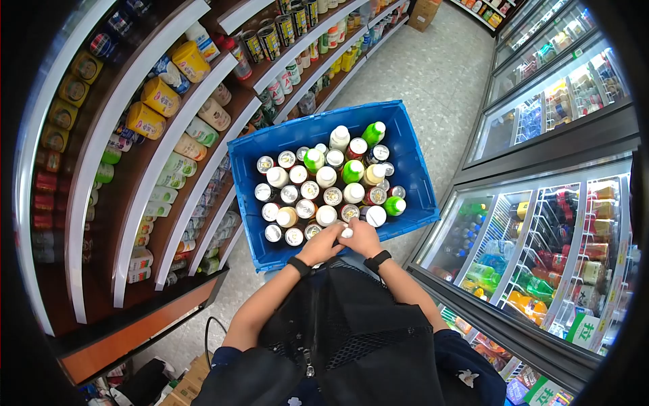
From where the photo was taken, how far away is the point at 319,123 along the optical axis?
0.698 metres

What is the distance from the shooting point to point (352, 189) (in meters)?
0.622

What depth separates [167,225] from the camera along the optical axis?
585mm

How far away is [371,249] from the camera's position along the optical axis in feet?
1.543

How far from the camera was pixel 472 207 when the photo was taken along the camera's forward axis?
3.316 ft

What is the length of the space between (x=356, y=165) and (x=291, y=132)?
0.287 m

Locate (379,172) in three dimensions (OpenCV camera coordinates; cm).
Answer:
(14.9, -7.5, 60.4)

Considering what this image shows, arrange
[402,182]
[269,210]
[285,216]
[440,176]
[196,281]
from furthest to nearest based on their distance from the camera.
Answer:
1. [440,176]
2. [196,281]
3. [402,182]
4. [269,210]
5. [285,216]

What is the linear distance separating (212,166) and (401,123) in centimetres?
66.3

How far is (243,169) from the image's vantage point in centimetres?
64.0

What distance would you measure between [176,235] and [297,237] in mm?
454

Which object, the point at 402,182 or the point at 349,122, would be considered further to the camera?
the point at 402,182

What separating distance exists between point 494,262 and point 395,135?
0.720 meters

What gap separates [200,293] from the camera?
0.971 meters

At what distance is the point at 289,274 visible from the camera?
0.411 m

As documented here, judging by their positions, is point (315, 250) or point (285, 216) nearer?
point (315, 250)

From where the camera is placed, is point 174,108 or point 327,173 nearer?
point 174,108

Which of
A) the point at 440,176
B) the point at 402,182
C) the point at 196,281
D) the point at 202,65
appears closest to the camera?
the point at 202,65

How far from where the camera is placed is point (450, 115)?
1.373 metres

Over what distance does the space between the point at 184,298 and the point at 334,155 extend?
106.1 centimetres

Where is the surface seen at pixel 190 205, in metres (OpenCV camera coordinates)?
(-0.483, 0.024, 0.610)

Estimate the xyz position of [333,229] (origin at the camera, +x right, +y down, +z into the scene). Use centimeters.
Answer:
(1.1, 7.9, 52.6)

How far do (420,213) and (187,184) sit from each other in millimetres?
809
